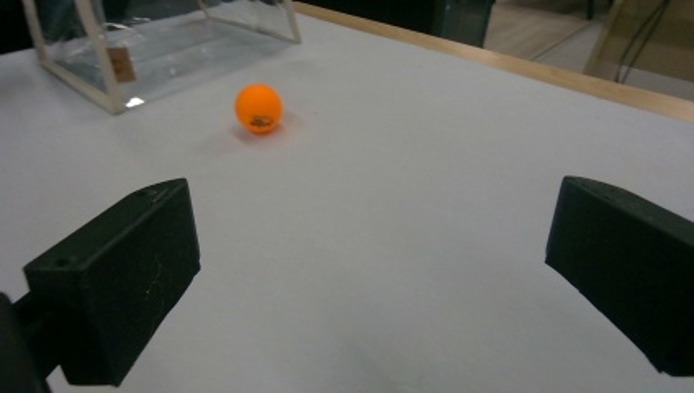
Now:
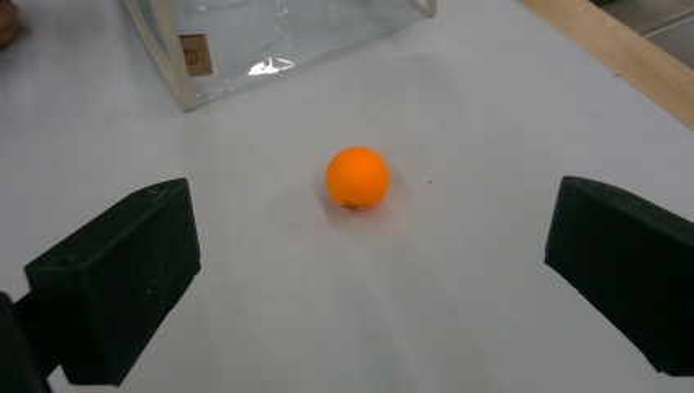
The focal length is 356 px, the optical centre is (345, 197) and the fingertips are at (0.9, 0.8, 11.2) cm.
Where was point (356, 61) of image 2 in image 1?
[248, 70]
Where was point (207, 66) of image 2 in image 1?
[130, 73]
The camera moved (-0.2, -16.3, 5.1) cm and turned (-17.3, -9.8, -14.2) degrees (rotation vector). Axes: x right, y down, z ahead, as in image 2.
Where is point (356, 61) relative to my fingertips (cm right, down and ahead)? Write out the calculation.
In image 1: (248, 70)
Lens distortion: small
Without the rotation = (248, 70) rotated by (17.3, 9.8, 14.2) degrees = (353, -81)
Disparity in y = -81 - 61 = -142 px
Pixels from centre = -81 - 197 = -278 px
Depth = (focal length × move down - pixels from centre × move ahead) / disparity = (356 × (-16.3) - (-278) × 5.1) / (-142) = (-5802.8 - (-1417.8)) / (-142) = -4385 / (-142) = 30.9 cm
Right of the camera = (x - centre x) × depth / focal length = (356 - 345) × 30.9 / 356 = 1.0 cm
Down from the camera = (y - centre y) × depth / focal length = (61 - 197) × 30.9 / 356 = -11.8 cm
Offset = (right, down, depth) - fingertips = (1.0, -11.8, 30.9) - (0.9, 0.8, 11.2) = (0.1, -12.6, 19.7) cm
Is that point where the fingertips would close? no
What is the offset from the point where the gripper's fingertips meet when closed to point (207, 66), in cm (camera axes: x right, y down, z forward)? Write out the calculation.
In image 1: (130, 73)
Lens distortion: small
Without the rotation = (130, 73) rotated by (17.3, 9.8, 14.2) degrees = (228, -98)
Disparity in y = -98 - 66 = -164 px
Pixels from centre = -98 - 197 = -295 px
Depth = (focal length × move down - pixels from centre × move ahead) / disparity = (356 × (-16.3) - (-295) × 5.1) / (-164) = (-5802.8 - (-1504.5)) / (-164) = -4298.3 / (-164) = 26.2 cm
Right of the camera ≈ -10.3 cm
Down from the camera ≈ -9.7 cm
Offset = (right, down, depth) - fingertips = (-10.3, -9.7, 26.2) - (0.9, 0.8, 11.2) = (-11.2, -10.5, 15.0) cm
Is that point where the fingertips would close? no
